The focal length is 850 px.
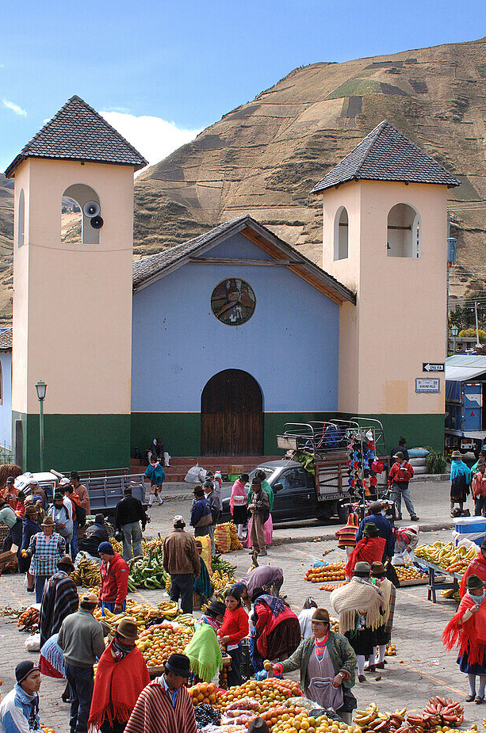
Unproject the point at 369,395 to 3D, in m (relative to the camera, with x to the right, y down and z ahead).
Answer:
(3.96, 0.89, 26.70)

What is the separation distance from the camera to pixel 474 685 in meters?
9.23

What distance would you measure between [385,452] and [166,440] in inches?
269

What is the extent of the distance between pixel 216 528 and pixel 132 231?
10.3 metres

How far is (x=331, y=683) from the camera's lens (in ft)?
25.2

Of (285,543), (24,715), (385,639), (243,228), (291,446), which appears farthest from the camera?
(243,228)

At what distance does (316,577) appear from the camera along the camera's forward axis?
1445cm

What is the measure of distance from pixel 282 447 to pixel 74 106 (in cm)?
1172

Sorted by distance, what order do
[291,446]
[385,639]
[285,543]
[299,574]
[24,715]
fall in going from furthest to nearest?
[291,446] > [285,543] > [299,574] > [385,639] > [24,715]

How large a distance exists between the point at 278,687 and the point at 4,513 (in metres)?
8.46

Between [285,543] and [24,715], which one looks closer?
[24,715]

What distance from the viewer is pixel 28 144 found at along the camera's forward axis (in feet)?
76.7

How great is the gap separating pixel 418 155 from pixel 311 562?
54.4 ft

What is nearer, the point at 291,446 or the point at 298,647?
the point at 298,647

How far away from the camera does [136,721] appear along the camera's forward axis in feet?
20.4

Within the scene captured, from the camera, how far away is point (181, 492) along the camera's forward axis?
23.5 m

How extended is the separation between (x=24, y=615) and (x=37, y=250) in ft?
44.3

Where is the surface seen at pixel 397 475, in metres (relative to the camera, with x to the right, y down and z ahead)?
(3.45, 2.44, 19.06)

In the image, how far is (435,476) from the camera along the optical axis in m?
26.1

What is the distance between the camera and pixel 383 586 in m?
9.54

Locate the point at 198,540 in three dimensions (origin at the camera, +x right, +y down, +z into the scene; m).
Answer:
(-0.69, 2.71, 13.31)

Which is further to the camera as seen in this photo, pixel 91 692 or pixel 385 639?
pixel 385 639

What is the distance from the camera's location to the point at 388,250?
95.4 feet
